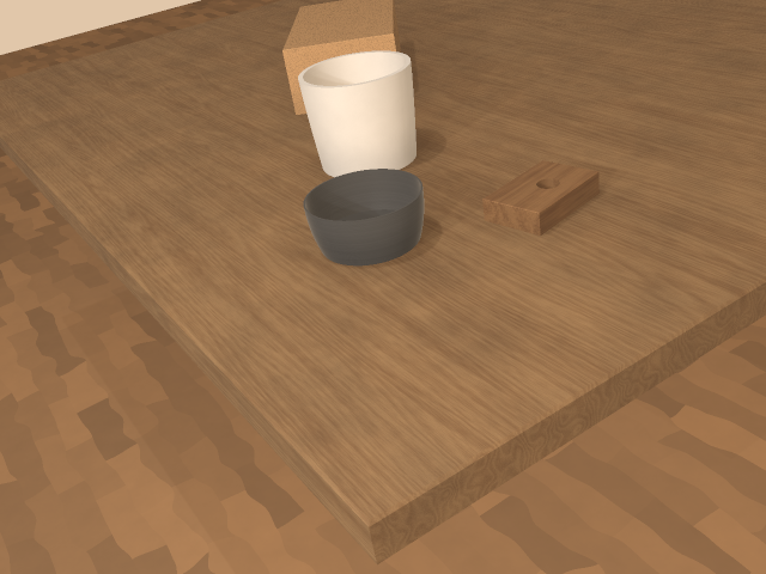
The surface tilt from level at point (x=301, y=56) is 90°.
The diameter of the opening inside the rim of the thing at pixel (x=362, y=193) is 8.7 cm.
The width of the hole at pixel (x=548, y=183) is 1.8 cm.
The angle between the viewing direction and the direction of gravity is 60°.
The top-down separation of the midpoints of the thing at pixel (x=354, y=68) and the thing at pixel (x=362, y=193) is 16.4 cm.
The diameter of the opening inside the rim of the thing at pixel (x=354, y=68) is 9.2 cm.
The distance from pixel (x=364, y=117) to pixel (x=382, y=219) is 15.9 cm.
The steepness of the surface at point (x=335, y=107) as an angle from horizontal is 87°.
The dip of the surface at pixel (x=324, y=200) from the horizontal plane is 84°.
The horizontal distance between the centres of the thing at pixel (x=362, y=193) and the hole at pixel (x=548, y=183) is 14.0 cm.
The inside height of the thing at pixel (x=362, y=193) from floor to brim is 3.3 cm.
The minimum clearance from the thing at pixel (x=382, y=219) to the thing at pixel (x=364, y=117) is 7.2 cm.
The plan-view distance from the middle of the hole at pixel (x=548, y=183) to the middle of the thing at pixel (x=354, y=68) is 20.4 cm.
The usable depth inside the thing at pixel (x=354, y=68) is 8.4 cm.
